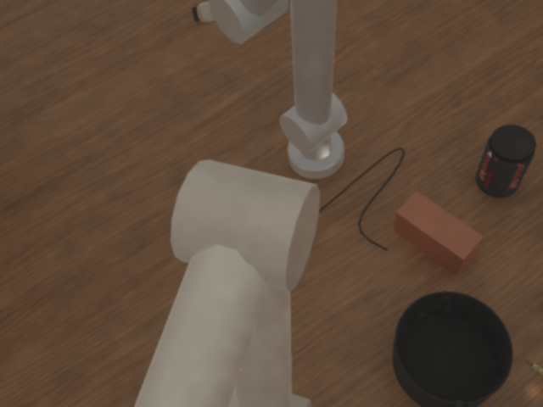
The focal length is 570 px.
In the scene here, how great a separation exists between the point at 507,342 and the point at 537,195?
33.7cm

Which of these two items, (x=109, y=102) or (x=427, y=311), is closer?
(x=427, y=311)

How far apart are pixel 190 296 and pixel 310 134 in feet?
1.992

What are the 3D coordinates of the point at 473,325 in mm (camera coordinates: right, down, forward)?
(336, 202, 942)

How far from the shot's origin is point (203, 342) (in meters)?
0.435

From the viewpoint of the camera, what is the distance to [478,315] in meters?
0.906

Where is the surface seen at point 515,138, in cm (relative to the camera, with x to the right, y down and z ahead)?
(41.7, -11.1, 97.2)

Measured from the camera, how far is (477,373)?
0.908 metres

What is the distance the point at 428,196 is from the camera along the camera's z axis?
1.082 m

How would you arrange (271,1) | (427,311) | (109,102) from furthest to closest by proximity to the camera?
(109,102)
(427,311)
(271,1)

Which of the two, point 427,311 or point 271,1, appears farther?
point 427,311

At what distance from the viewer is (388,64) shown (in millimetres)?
1259

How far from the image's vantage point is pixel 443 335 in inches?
37.17

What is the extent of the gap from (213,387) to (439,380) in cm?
58.6

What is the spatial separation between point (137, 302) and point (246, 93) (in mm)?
516

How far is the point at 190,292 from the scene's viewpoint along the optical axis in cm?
45.2

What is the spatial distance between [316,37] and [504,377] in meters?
0.559

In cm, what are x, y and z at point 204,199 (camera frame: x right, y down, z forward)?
(-5.3, -0.3, 45.6)

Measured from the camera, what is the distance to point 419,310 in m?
0.931

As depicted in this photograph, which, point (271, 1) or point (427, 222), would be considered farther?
point (427, 222)

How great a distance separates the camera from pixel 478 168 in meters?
1.061

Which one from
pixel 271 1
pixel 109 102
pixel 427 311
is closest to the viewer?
pixel 271 1

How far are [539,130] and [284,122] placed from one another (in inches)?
20.20
